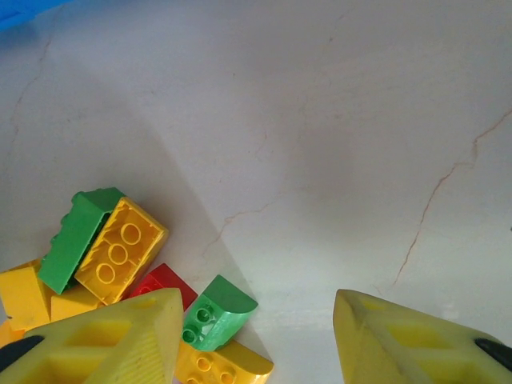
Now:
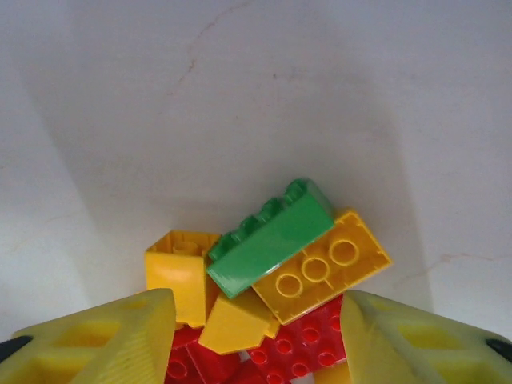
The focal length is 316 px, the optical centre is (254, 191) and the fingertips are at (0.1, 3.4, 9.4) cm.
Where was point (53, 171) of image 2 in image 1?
out of view
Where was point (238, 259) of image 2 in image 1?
[54, 260]
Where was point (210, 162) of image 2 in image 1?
[47, 197]
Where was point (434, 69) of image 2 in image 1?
[163, 82]
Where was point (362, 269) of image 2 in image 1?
[145, 243]
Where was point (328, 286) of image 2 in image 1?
[132, 264]
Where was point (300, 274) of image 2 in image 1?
[109, 261]
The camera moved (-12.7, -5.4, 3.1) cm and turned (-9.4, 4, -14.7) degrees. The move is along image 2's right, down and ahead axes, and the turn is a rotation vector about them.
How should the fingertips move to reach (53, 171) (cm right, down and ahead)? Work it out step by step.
Same point in image 1: out of view, so can't triangulate
Depth ≈ 19.3 cm
Right of the camera ≈ -12.5 cm
Down from the camera ≈ -1.3 cm
From the fingertips = (right, down, depth) − fingertips = (-12.5, -1.3, 19.3) − (0.1, 3.4, 9.4) = (-12.6, -4.7, 9.9) cm
Between the fingers? no
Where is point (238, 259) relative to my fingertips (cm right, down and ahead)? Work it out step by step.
Same point in image 1: (54, 260)
Lens distortion: small
Without the rotation = (54, 260) rotated by (9.4, -4, 14.7) degrees = (19, 152)
Parallax in x = 19 − 238 = -219 px
Pixels from centre = 19 − 254 = -235 px
Depth = (focal length × move right − pixels from centre × move ahead) ÷ parallax = (316 × (-12.7) − (-235) × 3.1) ÷ (-219) = (-4013.2 − (-728.5)) ÷ (-219) = -3284.7 ÷ (-219) = 15.0 cm
Right of the camera = (x − centre x) × depth ÷ focal length = (238 − 254) × 15.0 ÷ 316 = -0.8 cm
Down from the camera = (y − centre y) × depth ÷ focal length = (259 − 191) × 15.0 ÷ 316 = 3.2 cm
From the fingertips = (right, down, depth) − fingertips = (-0.8, 3.2, 15.0) − (0.1, 3.4, 9.4) = (-0.9, -0.2, 5.6) cm
Between the fingers? no
